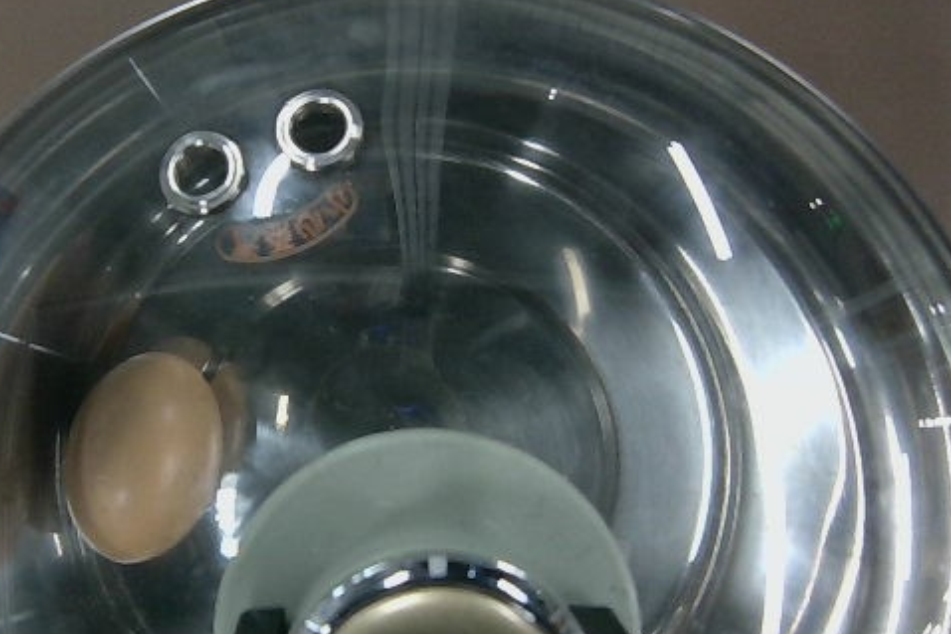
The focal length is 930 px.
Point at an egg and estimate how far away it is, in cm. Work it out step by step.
Location: (146, 434)
Endpoints: (143, 354), (143, 559)
Apparent size = 559 - 354 = 205 px
True size: about 5.6 cm
Depth = focal length * true size / apparent size = 930 * 5.6 / 205 = 25.4 cm
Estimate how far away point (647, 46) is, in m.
0.19
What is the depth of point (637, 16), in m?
0.18
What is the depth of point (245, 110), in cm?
20.7
